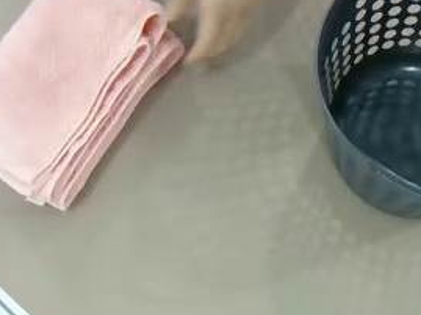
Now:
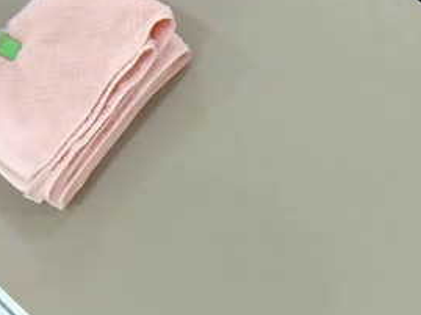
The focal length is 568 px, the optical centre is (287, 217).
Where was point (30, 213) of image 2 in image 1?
[29, 215]
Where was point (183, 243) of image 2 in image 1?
[183, 244]
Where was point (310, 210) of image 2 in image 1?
[310, 211]
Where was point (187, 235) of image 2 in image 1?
[186, 236]
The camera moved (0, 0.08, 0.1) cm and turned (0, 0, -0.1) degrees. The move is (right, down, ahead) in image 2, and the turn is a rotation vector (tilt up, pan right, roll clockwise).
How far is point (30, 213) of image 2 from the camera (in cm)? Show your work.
Match in image 1: (29, 215)
Lens distortion: too large to triangulate
Depth ≈ 63.5 cm
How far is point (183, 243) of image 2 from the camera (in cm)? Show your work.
Match in image 1: (183, 244)
Lens distortion: small
Corrected for the turn = (183, 244) rotated by (0, 0, 0.1) degrees = (183, 244)
Disparity in y = 244 - 243 = 1 px, too small to triangulate
Depth ≈ 62.8 cm
